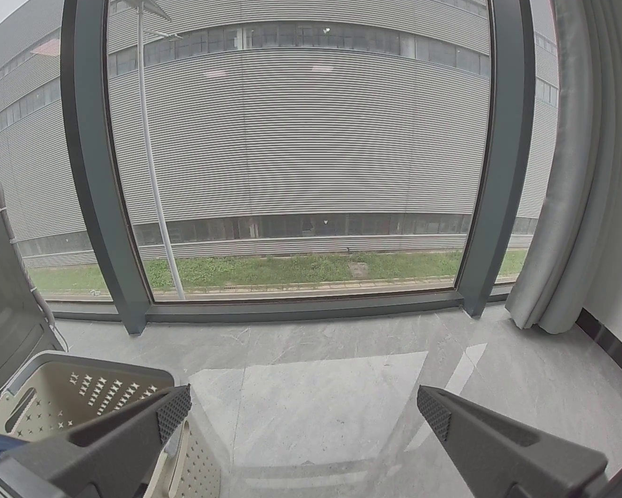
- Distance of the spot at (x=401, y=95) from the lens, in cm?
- 75.6 cm.
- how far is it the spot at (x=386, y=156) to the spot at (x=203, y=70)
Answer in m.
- 0.686 m.
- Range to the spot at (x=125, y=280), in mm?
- 786 mm.
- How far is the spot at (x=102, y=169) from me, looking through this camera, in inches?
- 25.8 in.
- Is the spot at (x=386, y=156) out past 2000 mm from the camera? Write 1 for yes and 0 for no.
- 0
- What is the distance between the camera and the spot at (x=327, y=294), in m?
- 1.053 m.
